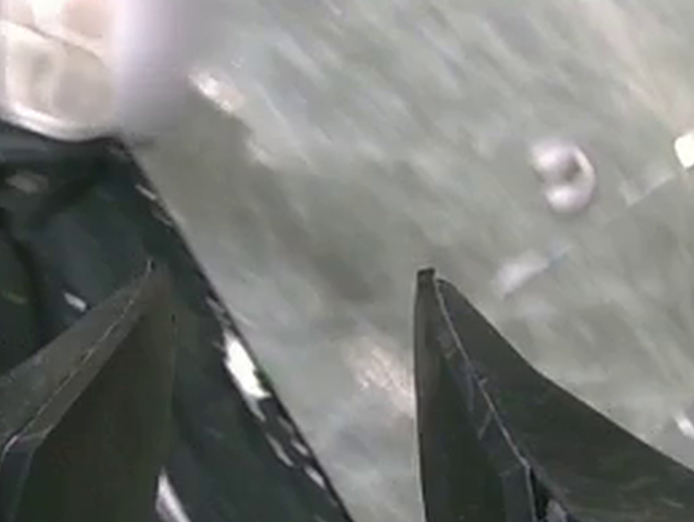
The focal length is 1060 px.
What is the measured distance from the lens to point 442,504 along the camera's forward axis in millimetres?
110

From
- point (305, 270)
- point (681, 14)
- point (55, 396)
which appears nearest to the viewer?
point (55, 396)

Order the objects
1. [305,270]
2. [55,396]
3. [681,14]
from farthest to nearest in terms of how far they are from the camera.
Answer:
[305,270] > [681,14] > [55,396]

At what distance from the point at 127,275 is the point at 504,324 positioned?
17.6 cm

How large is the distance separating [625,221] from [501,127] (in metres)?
0.065

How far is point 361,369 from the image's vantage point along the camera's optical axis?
45.8 cm

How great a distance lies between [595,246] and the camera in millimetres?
435

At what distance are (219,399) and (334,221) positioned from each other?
94 millimetres

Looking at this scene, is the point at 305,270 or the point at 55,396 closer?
the point at 55,396

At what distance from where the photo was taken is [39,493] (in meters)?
0.084

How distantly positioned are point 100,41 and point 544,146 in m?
0.295

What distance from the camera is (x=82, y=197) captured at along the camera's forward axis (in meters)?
0.504

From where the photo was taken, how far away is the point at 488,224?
0.449m

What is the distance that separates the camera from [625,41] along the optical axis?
0.439 m

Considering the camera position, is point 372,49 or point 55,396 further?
point 372,49

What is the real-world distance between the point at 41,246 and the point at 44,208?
0.018m

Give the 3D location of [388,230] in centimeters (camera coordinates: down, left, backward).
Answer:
(-1.4, -1.8, -46.1)

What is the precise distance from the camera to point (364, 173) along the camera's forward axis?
46.7cm

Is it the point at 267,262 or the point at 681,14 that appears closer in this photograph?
the point at 681,14

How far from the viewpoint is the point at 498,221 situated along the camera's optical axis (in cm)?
44.7

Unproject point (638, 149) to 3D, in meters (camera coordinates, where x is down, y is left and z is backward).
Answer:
(-0.046, -0.119, -0.433)

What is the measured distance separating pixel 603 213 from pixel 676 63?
69 millimetres

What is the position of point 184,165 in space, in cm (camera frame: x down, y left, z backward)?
(-4.5, 7.7, -49.4)
